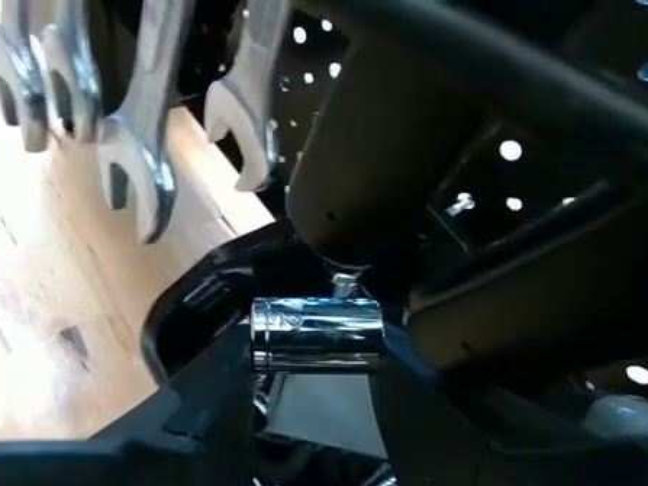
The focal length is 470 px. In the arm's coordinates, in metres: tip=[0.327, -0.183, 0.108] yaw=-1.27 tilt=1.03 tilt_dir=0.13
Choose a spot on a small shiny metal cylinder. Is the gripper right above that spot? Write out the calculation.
Small shiny metal cylinder: pixel (316, 334)
Going straight down, the gripper lands at: (316, 344)
Offset right in the image ≈ -0.004 m
Offset up in the image ≈ -0.004 m
Image right, in the arm's axes = (cos(yaw), sin(yaw)) = (cos(-1.27), sin(-1.27)) = (0.296, -0.955)
Image up, in the arm's axes = (-sin(yaw), cos(yaw)) = (0.955, 0.296)
Move = offset right · image right + offset up · image up = -0.004 · (0.296, -0.955) + (-0.004) · (0.955, 0.296) = (-0.005, 0.003) m
Goal = tip + move = (0.327, -0.183) + (-0.005, 0.003) = (0.322, -0.180) m
Length of the move = √((-0.005)² + 0.003²) = 0.006 m
Lined up (within 0.02 m)? 0.006 < 0.02, so yes
